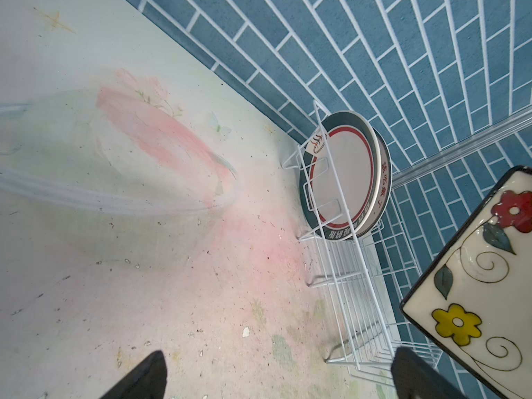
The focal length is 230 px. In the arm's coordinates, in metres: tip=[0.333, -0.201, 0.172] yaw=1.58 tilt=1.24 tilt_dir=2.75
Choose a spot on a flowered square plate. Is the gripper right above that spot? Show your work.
Flowered square plate: at (516, 285)
Going straight down, the gripper lands at: (130, 369)
Offset right in the image ≈ 0.304 m
Offset up in the image ≈ 0.080 m
Image right, in the arm's axes = (cos(yaw), sin(yaw)) = (cos(1.58), sin(1.58)) = (-0.009, 1.000)
Image up, in the arm's axes = (-sin(yaw), cos(yaw)) = (-1.000, -0.009)
Move = offset right × image right + offset up × image up = 0.304 × (-0.009, 1.000) + 0.080 × (-1.000, -0.009) = (-0.083, 0.303) m
Target = tip + move = (0.333, -0.201) + (-0.083, 0.303) = (0.250, 0.102) m
Distance to move = √((-0.083)² + 0.303²) = 0.314 m
Lined up (within 0.02 m)? 0.314 ≥ 0.02, so no
